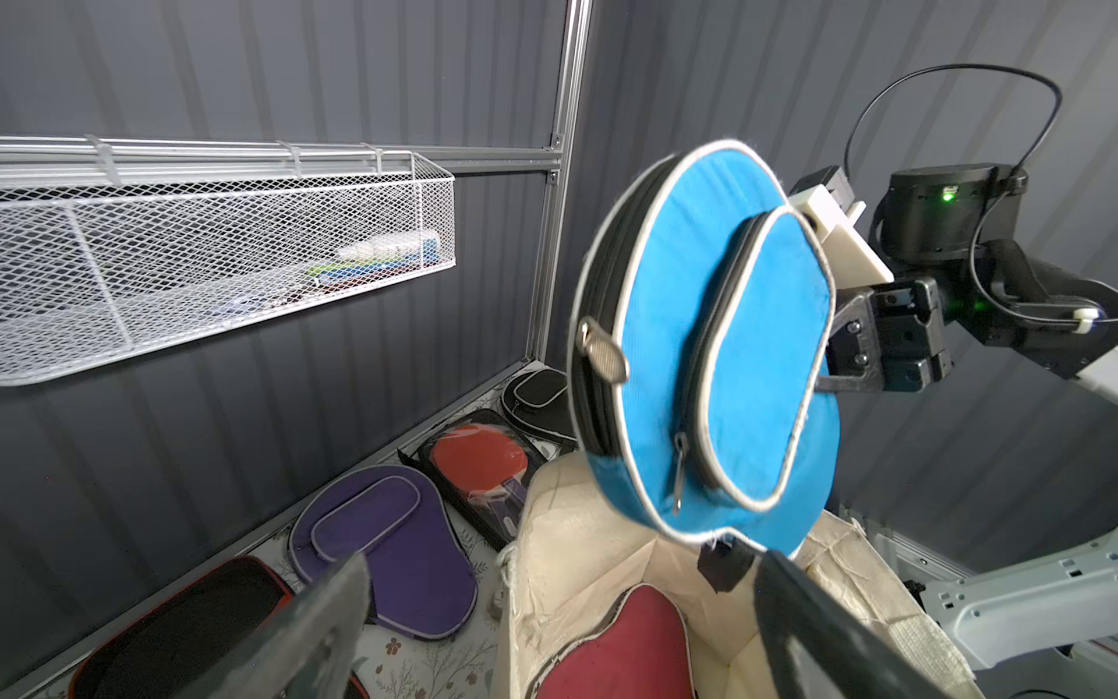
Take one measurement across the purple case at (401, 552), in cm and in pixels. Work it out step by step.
Physical size ≈ 27.6 cm
Opposite edges: (317, 495), (475, 602)
Size in the image = √((475 − 317)² + (602 − 495)²) = 191 px
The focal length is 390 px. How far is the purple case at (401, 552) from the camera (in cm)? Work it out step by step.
Distance = focal length × physical size ÷ size in the image = 390 × 27.6 ÷ 191 = 56.4 cm
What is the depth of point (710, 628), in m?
0.481
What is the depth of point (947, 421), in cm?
61.4
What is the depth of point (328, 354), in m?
0.558
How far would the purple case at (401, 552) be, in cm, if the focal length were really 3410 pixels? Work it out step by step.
Distance = focal length × physical size ÷ size in the image = 3410 × 27.6 ÷ 191 = 492.8 cm
